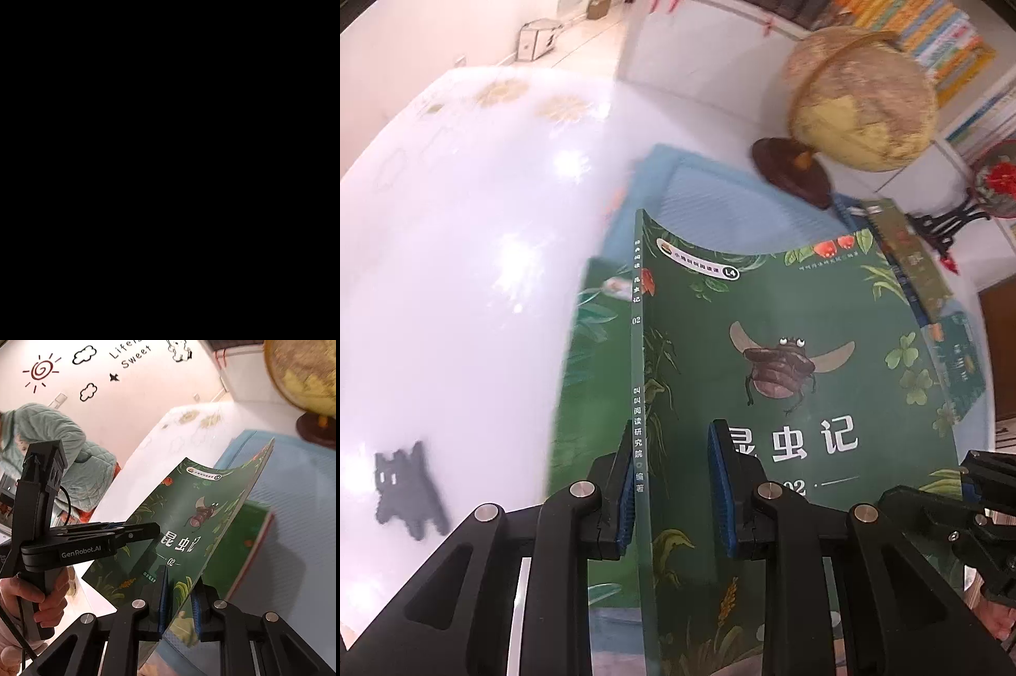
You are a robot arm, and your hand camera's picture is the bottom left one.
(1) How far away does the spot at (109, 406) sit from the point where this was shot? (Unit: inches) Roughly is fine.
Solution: approximately 45 inches
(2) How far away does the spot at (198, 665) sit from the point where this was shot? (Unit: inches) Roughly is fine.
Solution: approximately 6 inches
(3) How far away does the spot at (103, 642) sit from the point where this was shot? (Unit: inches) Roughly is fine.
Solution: approximately 2 inches
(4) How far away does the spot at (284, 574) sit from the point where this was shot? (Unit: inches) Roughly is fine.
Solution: approximately 7 inches
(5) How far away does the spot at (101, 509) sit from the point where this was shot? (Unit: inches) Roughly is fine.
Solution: approximately 22 inches
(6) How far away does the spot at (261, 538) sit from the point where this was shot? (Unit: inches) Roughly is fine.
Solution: approximately 8 inches
